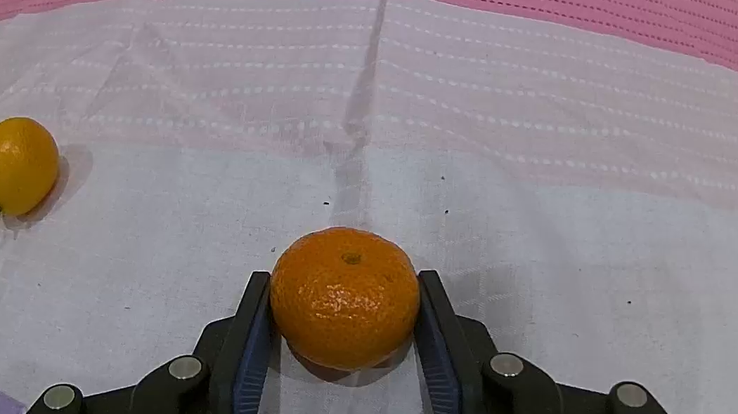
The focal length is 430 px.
Judging by the image, how wide do you think the tangerine at (344,296) is?
A. 0.8 cm
B. 3.7 cm
C. 7.9 cm
D. 1.7 cm
Answer: B. 3.7 cm
